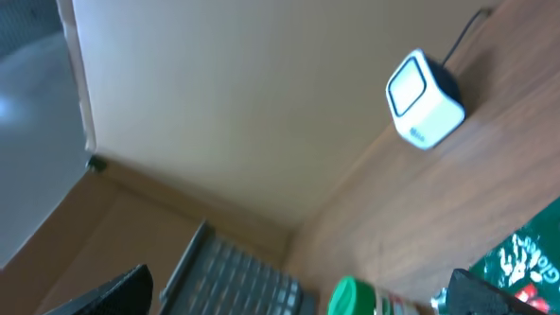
Question: If the bottle at (x=364, y=310) and the package at (x=558, y=255) swapped places, would the bottle at (x=364, y=310) end up farther from the camera than it is now?
Answer: No

Question: Someone behind the camera is looking at the package at (x=558, y=255). Which way should they turn their head to see the bottle at (x=364, y=310), left or right?
Answer: Left

Question: Reading the photo as a north-up map, which of the package at (x=558, y=255) or the bottle at (x=364, y=310) would you reach first when walking in from its southern edge?
Answer: The bottle

Question: From the camera's view, which of right or left makes the statement 'the package at (x=558, y=255) lies to the ___ of the bottle at (x=364, y=310)' true?
Answer: Right

